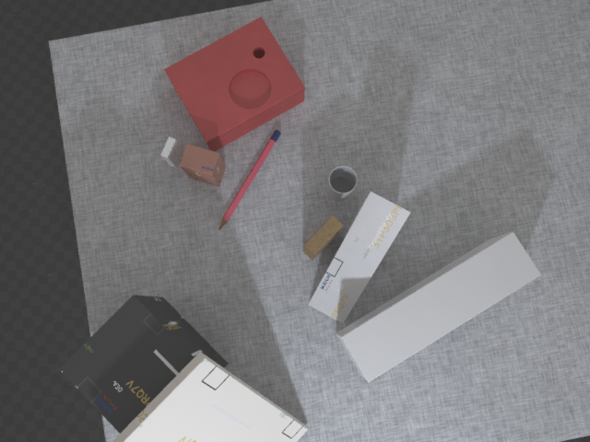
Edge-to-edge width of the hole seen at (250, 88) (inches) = 1.9 inches
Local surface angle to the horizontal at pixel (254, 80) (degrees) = 0°
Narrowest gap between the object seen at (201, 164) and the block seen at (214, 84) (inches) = 0.5 inches
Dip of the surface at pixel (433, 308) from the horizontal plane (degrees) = 0°
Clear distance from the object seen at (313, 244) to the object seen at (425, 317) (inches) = 3.4 inches
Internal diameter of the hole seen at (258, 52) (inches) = 0.6 inches
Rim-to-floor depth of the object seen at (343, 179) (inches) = 1.9 inches
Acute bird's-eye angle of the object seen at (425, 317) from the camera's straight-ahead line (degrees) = 58°
